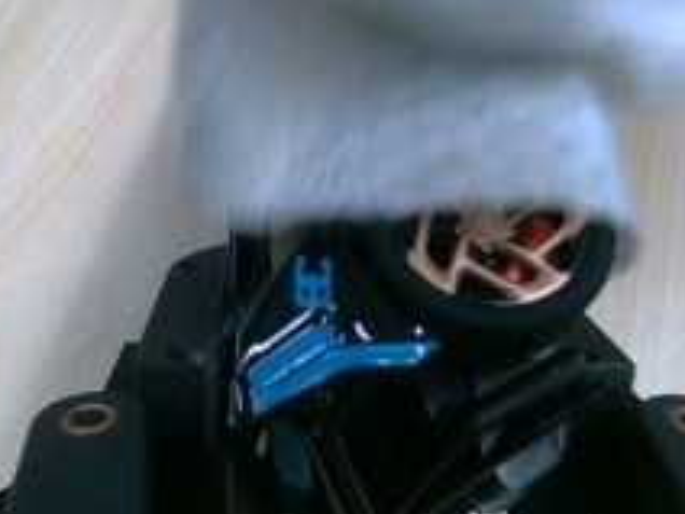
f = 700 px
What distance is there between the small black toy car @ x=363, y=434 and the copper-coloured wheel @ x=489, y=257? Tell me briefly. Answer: 2 cm
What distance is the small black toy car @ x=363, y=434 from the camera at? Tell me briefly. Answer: Estimated at 7 cm.
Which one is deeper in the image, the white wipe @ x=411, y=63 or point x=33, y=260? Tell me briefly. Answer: Point x=33, y=260, I'd say.
